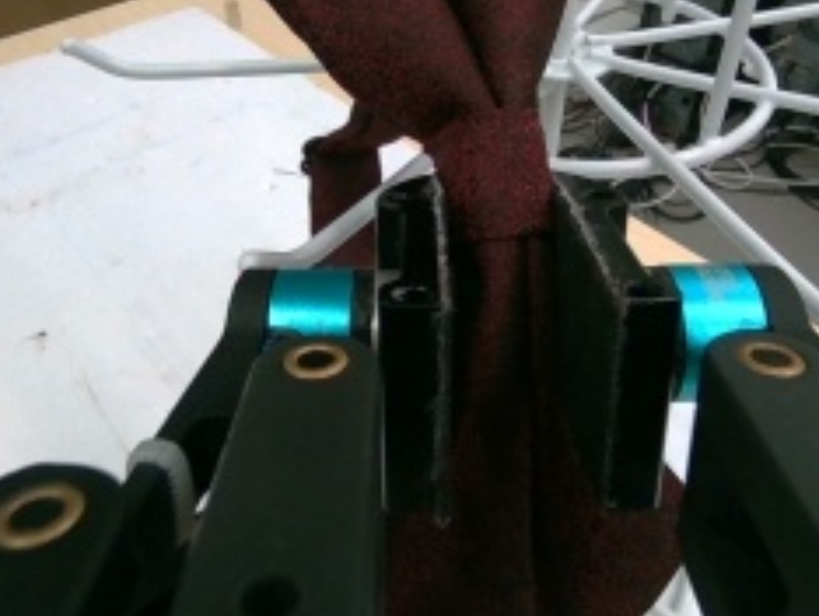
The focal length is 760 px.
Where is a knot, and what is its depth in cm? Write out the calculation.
Pixel: (484, 152)
Edge pixels: (478, 112), (503, 239)
Apparent size = √((503 − 478)² + (239 − 112)²) = 129 px
Actual size ≈ 1.7 cm
Distance from the camera = focal length × actual size ÷ apparent size = 760 × 1.7 ÷ 129 = 10.0 cm
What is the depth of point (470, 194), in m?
0.10
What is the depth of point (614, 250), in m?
0.09
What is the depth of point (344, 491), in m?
0.05
